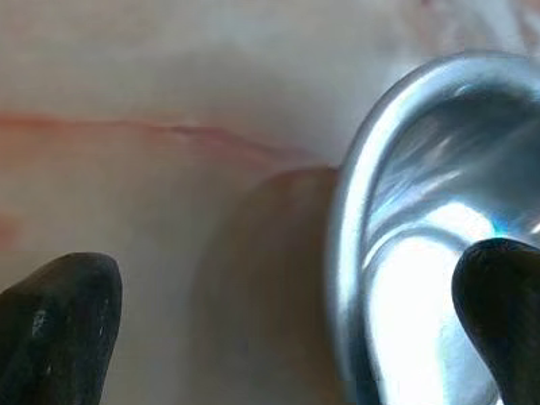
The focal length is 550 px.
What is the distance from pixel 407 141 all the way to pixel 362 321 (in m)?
0.05

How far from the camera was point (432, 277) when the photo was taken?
6.21 inches

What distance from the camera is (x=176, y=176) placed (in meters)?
0.14

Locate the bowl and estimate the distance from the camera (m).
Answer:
[411,324], 0.150 m

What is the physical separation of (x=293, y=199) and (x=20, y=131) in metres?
0.07

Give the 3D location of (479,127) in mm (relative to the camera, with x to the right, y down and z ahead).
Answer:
(53, -19, 141)

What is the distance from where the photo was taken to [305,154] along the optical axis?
15.6 centimetres

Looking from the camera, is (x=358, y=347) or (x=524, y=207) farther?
(x=524, y=207)

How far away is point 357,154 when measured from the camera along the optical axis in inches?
4.48

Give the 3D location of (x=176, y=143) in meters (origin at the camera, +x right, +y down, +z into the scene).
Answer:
(-0.024, -0.015, 0.139)

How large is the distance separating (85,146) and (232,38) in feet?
0.18

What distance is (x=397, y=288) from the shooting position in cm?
15.1

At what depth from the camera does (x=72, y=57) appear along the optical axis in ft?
0.44

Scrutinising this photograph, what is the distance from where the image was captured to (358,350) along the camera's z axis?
0.326ft

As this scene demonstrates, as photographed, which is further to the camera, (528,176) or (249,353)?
(528,176)

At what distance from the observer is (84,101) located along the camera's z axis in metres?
0.13

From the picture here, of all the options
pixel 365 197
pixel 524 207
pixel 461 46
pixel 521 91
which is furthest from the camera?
pixel 461 46

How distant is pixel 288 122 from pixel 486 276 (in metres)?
0.08
